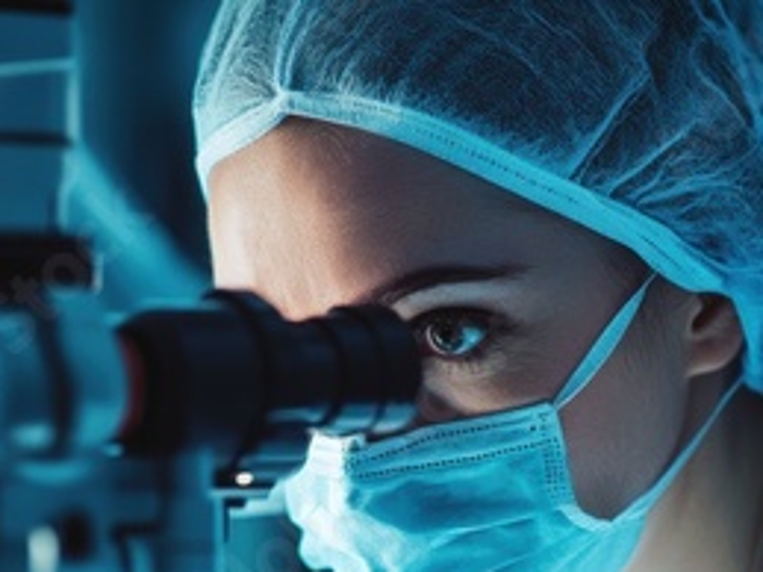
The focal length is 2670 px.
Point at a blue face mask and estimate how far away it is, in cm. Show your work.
Pixel: (469, 526)
Edge pixels: (304, 561), (735, 390)
Apparent size = √((735 − 304)² + (561 − 390)²) = 464 px
Actual size ≈ 14.5 cm
Distance = focal length × actual size ÷ apparent size = 2670 × 14.5 ÷ 464 = 83.4 cm
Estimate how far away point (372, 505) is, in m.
0.82
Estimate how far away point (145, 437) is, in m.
0.64
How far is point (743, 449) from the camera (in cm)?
90.1
